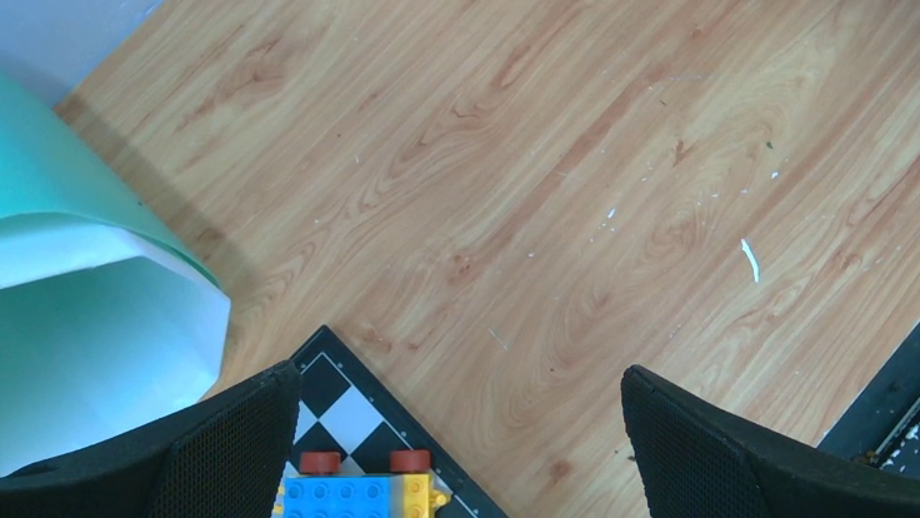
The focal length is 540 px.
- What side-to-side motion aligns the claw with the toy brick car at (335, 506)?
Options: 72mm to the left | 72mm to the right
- 72mm to the left
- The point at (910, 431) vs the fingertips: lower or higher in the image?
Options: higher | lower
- lower
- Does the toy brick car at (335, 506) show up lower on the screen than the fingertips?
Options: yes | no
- yes
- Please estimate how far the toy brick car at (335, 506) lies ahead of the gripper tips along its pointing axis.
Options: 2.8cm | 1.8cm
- 2.8cm
